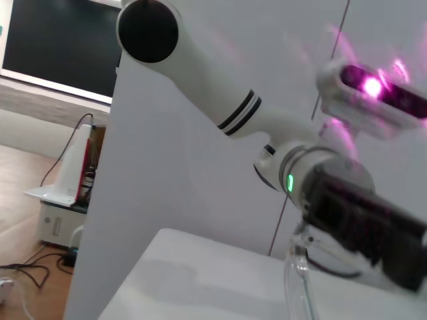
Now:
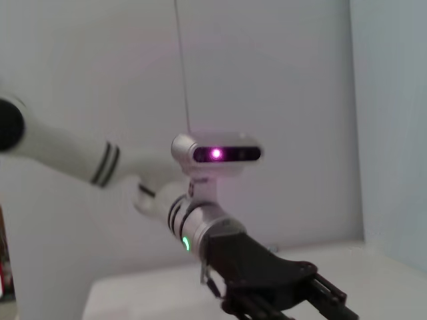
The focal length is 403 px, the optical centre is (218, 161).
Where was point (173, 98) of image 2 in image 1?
[306, 73]
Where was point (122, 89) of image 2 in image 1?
[258, 46]
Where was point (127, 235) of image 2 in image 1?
[206, 194]
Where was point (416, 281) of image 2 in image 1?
out of view
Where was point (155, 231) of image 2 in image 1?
[235, 202]
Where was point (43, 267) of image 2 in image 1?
[120, 192]
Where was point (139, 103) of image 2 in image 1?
[269, 66]
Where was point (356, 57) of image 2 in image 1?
out of view
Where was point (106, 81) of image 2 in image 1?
[245, 32]
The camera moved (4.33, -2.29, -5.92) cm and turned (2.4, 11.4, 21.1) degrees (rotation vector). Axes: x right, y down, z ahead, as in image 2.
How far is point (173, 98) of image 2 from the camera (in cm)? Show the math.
In image 1: (306, 73)
Lens distortion: small
Corrected for the turn = (306, 73) rotated by (-2.4, -11.4, -21.1) degrees = (192, 81)
Shift in x = 192 - 173 = 19 px
Pixels from centre = 192 - 218 = -26 px
Depth = (focal length * move right - pixels from centre * move ahead) / shift = (403 * 4.33 - (-26) * (-5.92)) / 19 = (1744.99 - 153.92) / 19 = 1591.07 / 19 = 83.7 cm
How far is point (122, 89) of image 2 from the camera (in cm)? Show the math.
In image 1: (258, 46)
Lens distortion: small
Corrected for the turn = (258, 46) rotated by (-2.4, -11.4, -21.1) degrees = (138, 71)
Shift in y = 71 - 89 = -18 px
Pixels from centre = 71 - 161 = -90 px
Depth = (focal length * move down - pixels from centre * move ahead) / shift = (403 * (-2.29) - (-90) * (-5.92)) / (-18) = (-922.87 - 532.8) / (-18) = -1455.67 / (-18) = 80.9 cm
